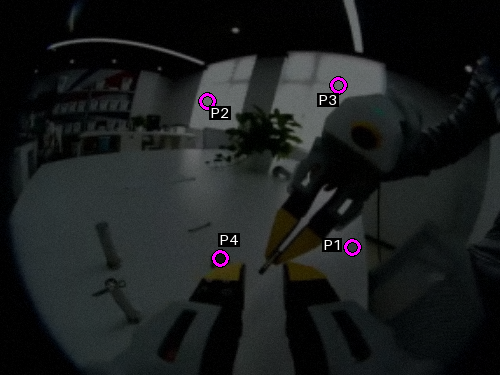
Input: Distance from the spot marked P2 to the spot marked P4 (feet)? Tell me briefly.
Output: About 14.7ft apart.
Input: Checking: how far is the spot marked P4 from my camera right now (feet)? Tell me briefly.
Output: 0.5ft.
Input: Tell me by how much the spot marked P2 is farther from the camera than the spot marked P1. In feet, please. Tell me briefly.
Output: 11.0ft behind.
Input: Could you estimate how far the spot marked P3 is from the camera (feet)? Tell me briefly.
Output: Looks like 6.7ft.
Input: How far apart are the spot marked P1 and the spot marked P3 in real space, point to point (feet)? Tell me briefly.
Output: Roughly 8.9ft.
